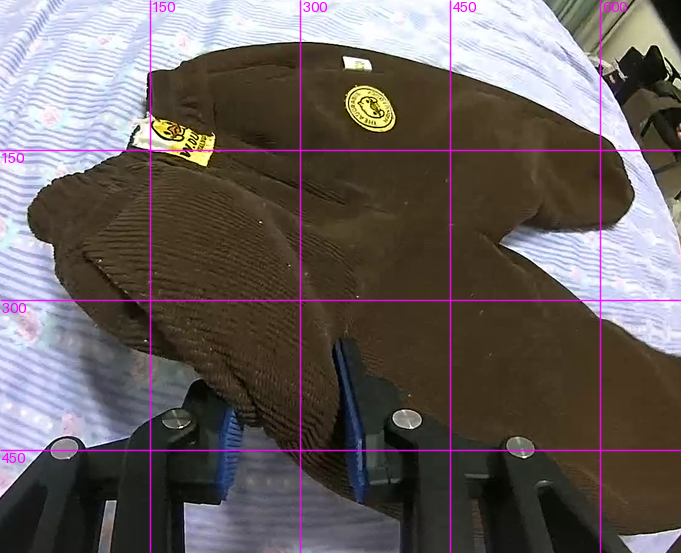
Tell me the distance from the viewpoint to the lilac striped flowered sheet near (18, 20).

22.3 centimetres

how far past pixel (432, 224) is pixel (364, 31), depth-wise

11.6 centimetres

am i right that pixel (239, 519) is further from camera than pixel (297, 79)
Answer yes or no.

no

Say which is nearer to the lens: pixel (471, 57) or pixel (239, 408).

pixel (239, 408)

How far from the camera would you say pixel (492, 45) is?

44.4 centimetres

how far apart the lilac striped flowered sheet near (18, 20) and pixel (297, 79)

33.7 centimetres

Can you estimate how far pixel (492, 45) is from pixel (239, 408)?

56.6 centimetres

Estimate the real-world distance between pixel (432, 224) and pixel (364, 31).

25.4 centimetres

